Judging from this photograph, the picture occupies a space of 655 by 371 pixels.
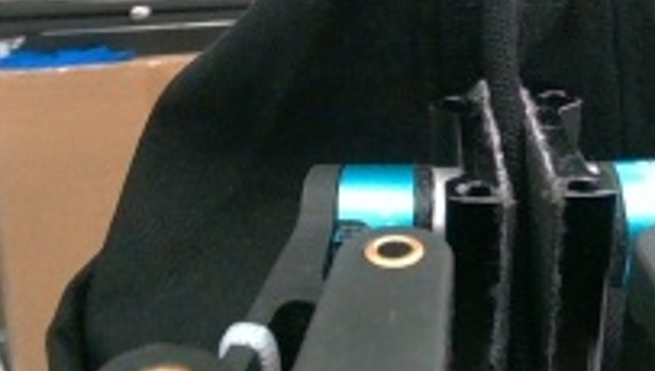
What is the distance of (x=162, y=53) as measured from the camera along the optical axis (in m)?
1.92

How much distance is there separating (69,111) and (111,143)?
0.11 meters

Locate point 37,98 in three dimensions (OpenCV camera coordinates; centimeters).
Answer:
(-61.5, -19.2, 159.0)

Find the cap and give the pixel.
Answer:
[517, 50]

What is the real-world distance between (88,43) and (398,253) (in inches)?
75.20

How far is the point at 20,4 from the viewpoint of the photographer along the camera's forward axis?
0.99 meters

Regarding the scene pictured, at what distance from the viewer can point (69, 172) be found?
164.0 centimetres

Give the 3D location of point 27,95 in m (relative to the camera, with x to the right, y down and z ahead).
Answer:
(-0.632, -0.198, 1.582)

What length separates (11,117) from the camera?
5.182ft

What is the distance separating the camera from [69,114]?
5.313 feet

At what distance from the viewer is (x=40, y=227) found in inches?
64.60

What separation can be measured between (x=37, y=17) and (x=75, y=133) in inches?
26.18

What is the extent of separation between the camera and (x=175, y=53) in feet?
6.36

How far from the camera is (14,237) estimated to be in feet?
5.33

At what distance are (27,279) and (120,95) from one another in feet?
1.46
